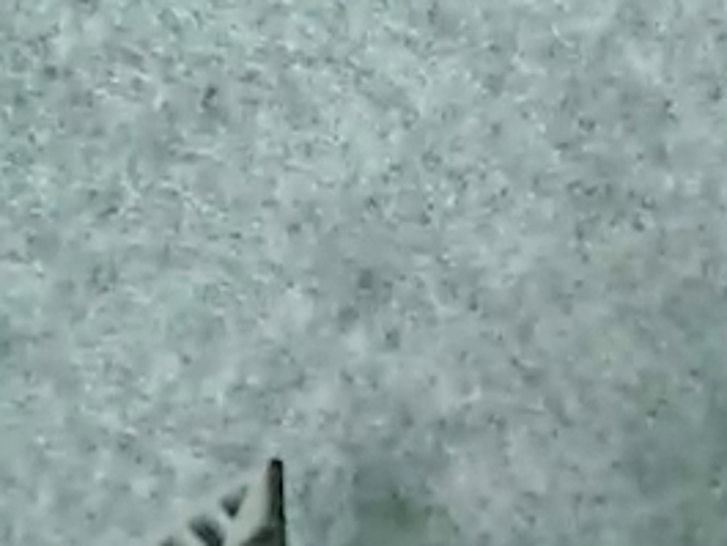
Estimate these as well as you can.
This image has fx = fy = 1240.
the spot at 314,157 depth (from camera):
17.1 cm
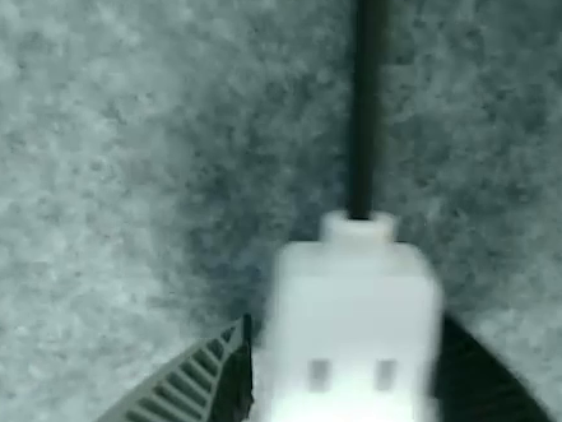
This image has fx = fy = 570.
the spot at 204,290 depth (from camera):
11.6 cm
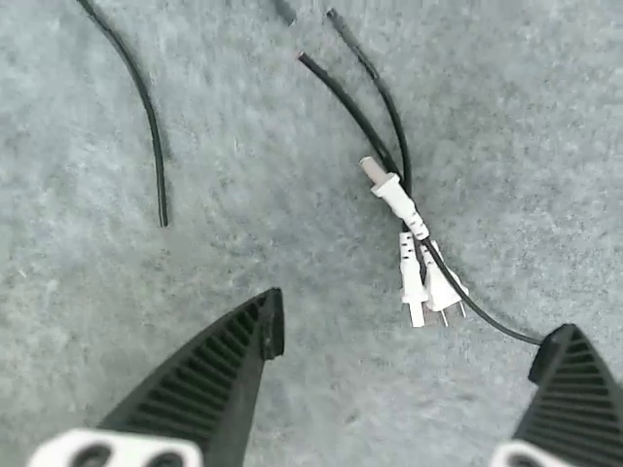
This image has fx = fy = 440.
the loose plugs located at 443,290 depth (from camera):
25.3 cm
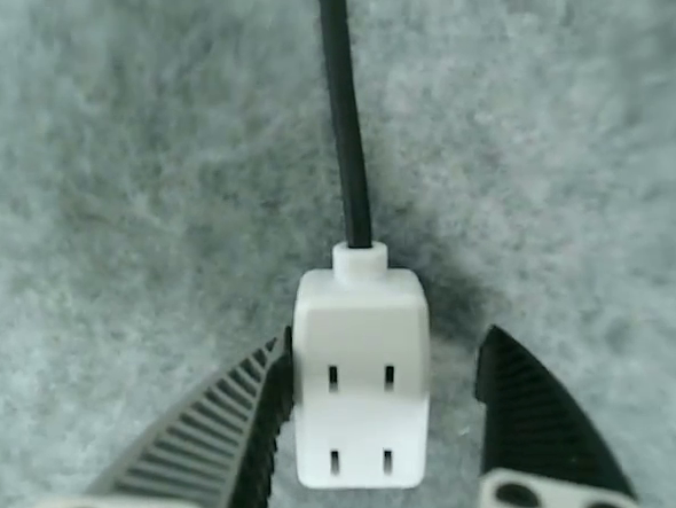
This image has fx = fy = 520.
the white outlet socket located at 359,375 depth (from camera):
10.6 cm
